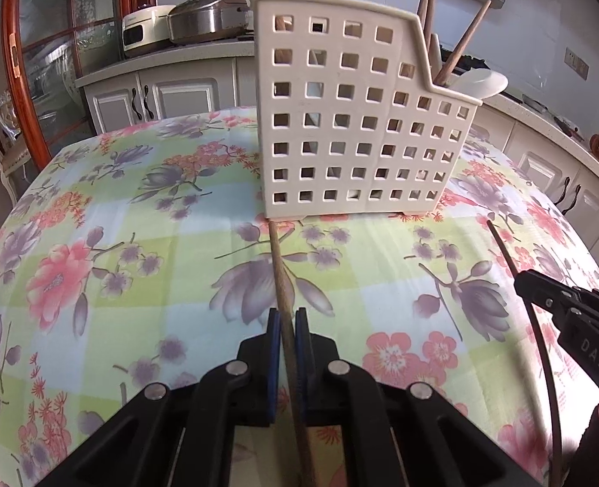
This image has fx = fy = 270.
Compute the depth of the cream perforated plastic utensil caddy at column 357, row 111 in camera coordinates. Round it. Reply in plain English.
Maybe 5 inches.

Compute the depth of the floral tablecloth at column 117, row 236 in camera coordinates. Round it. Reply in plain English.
Maybe 7 inches.

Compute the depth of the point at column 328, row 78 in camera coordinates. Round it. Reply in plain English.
Maybe 5 inches.

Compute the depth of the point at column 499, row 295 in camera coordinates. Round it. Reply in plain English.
Maybe 6 inches.

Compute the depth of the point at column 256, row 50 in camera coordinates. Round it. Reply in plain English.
Maybe 4 inches.

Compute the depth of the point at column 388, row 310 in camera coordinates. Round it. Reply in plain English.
Maybe 6 inches.

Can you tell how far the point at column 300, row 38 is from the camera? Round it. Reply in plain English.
I'd estimate 4 inches.

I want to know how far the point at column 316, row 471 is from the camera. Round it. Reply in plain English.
3 inches.

